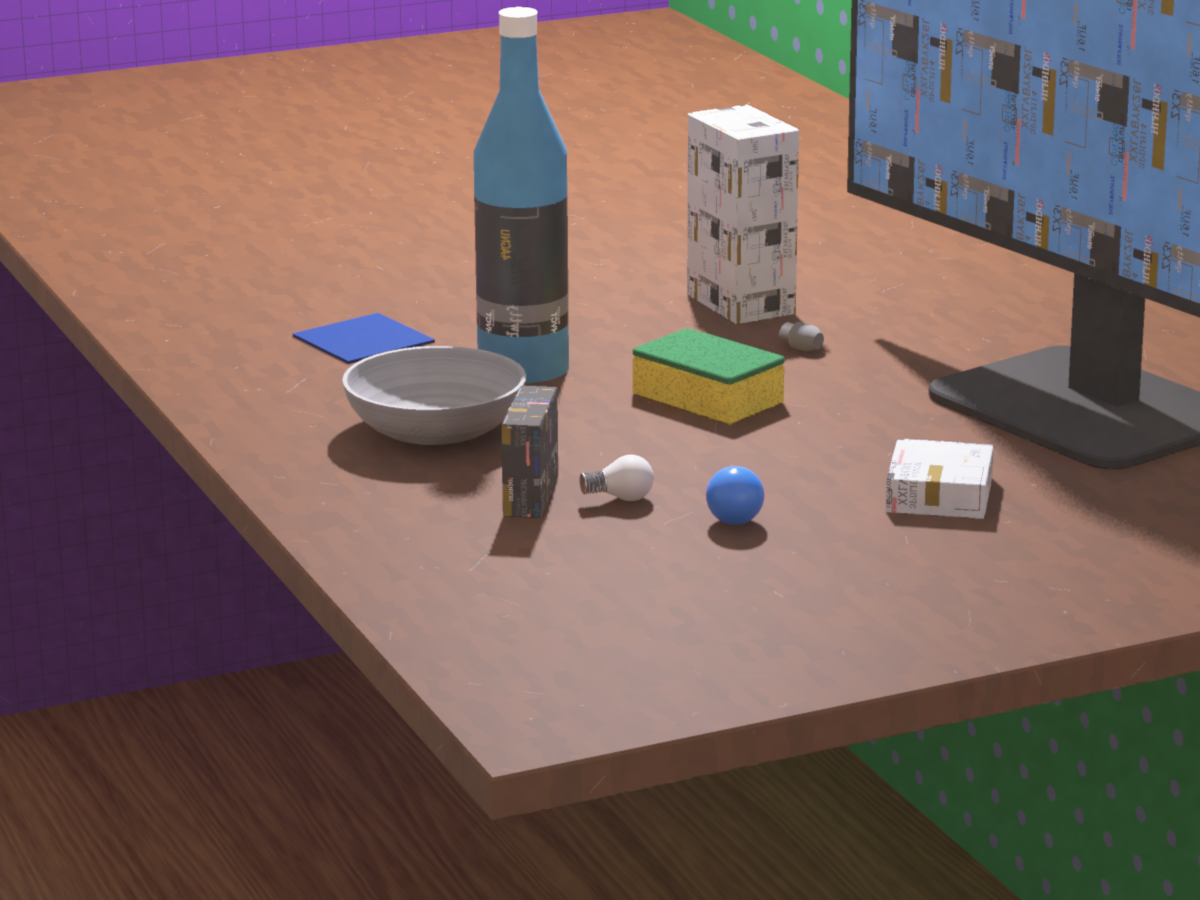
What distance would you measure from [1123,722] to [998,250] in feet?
1.625

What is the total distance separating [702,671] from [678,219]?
0.994m

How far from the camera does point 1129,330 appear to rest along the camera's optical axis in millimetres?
2564

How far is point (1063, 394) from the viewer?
102.69 inches

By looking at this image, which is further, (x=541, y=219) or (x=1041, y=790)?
(x=1041, y=790)

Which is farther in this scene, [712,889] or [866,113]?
[712,889]

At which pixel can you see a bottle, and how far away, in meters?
[522,215], 2.615 meters

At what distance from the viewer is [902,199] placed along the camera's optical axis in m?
2.721

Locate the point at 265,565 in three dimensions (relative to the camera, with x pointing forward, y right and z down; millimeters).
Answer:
(3888, -400, 138)

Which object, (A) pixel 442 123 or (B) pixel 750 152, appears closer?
(B) pixel 750 152

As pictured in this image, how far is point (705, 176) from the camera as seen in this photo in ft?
9.198

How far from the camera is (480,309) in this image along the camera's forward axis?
8.749 feet

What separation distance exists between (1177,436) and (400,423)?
601mm

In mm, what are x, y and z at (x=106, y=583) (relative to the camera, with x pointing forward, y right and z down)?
(3810, -578, 156)

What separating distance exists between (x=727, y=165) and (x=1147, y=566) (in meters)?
0.623

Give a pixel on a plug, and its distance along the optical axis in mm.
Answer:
(802, 336), 2723 mm

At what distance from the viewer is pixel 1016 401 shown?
2594mm

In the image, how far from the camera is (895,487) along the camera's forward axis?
2.398 metres

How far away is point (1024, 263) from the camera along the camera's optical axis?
9.683 feet
